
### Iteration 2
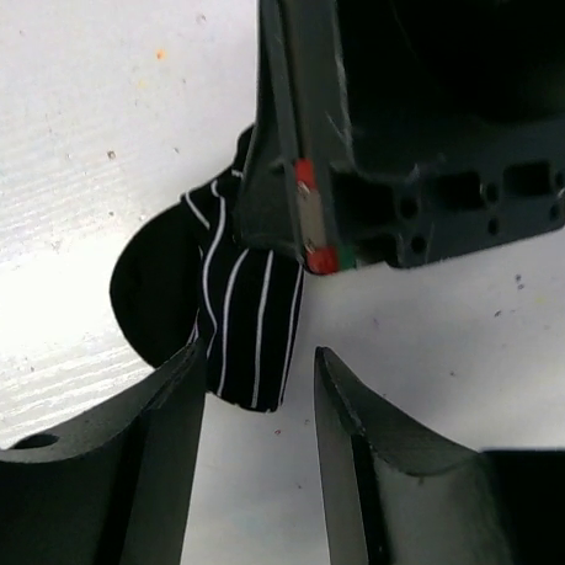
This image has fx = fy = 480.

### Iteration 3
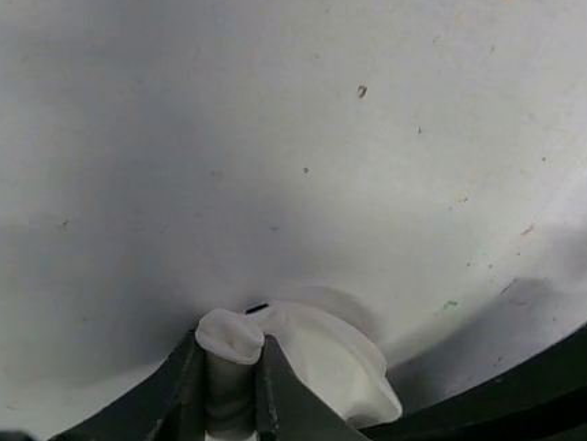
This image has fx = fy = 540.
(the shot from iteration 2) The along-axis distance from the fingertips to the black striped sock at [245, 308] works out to 3 centimetres.
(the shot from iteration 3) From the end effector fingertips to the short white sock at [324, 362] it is 3 centimetres.
